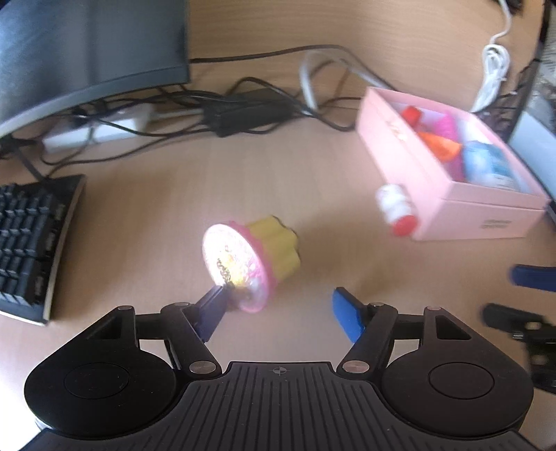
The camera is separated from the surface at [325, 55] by 29.4 cm.
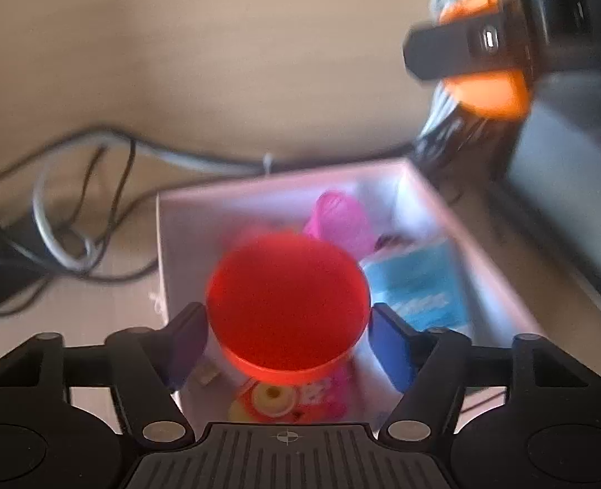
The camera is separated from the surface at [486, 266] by 24.3 cm.
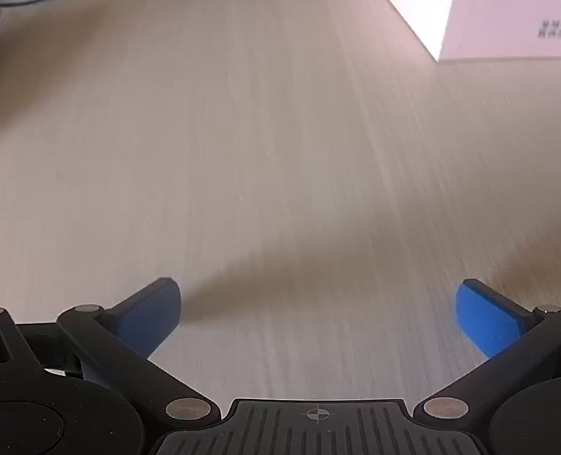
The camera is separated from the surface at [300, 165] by 19.8 cm.
